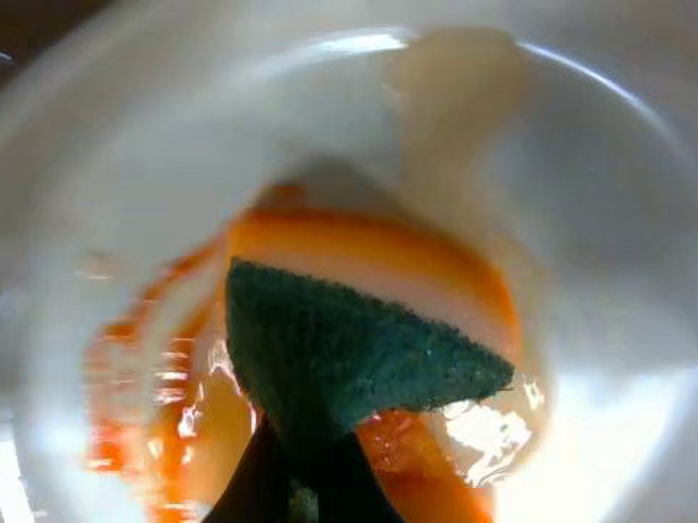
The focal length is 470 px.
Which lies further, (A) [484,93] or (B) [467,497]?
(B) [467,497]

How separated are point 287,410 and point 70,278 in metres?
0.048

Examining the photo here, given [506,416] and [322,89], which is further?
[506,416]

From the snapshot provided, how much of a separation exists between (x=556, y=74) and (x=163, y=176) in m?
0.076

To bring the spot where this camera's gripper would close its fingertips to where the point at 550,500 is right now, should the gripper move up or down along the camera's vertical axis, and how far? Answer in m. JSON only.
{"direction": "down", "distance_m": 0.025}

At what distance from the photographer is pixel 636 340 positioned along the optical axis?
11.4cm

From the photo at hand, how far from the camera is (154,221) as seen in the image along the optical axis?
0.085m

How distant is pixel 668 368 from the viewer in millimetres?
118

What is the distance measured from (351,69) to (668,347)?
9.8 cm

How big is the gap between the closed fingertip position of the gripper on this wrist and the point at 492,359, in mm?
42

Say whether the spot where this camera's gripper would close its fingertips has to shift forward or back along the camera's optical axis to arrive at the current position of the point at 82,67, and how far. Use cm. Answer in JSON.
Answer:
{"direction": "back", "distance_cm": 2.0}

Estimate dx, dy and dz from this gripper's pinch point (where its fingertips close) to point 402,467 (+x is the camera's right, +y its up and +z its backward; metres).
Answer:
(0.021, -0.011, -0.009)

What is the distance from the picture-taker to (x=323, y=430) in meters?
0.077

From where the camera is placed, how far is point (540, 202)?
0.100 m

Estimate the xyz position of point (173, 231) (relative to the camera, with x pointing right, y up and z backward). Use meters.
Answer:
(-0.033, 0.006, -0.086)

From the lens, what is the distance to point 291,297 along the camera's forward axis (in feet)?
0.262

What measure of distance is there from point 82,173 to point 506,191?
0.081 metres

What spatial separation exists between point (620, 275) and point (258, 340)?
8.1cm

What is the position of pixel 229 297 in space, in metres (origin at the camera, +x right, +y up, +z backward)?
(-0.022, -0.006, -0.084)

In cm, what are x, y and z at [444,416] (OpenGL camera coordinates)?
(2.1, -3.4, -10.6)

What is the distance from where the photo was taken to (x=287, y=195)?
9.0 centimetres

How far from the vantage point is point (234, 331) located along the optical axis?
0.270 feet

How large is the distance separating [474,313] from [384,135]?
0.040 meters

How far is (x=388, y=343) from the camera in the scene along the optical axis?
8.6 centimetres
